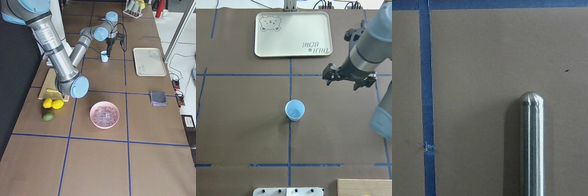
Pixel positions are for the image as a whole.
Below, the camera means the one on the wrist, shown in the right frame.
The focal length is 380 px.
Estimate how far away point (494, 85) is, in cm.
36.2
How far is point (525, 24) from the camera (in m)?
0.366
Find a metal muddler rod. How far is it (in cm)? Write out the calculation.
Location: (532, 171)
Opposite edges: (520, 169), (544, 169)
Size in the image = 544 - 520 = 24 px
Physical size ≈ 2.2 cm
Distance from the camera = focal length · physical size / size in the image = 380 · 2.2 / 24 = 34.8 cm
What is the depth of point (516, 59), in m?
0.365
